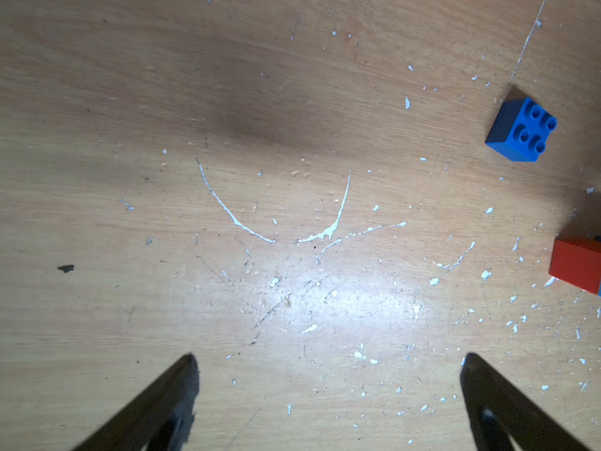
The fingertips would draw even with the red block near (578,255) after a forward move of 126 millimeters.
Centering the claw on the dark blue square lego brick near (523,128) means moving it 142 millimeters to the right and 53 millimeters up.
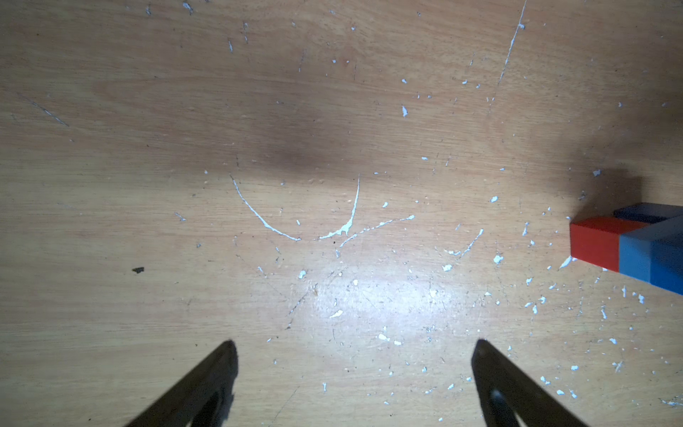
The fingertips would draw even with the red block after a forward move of 120 millimeters.
